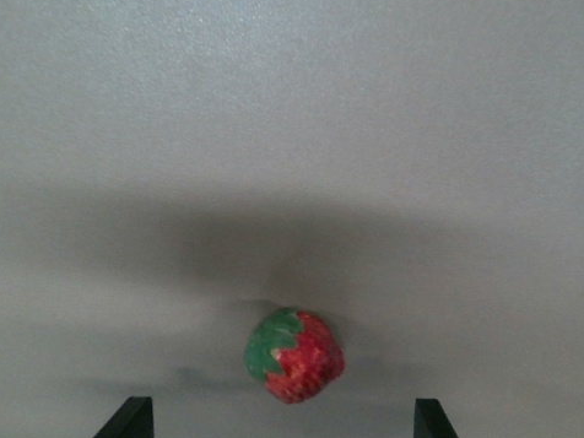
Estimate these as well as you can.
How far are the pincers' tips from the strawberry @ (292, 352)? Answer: approx. 2.5 cm
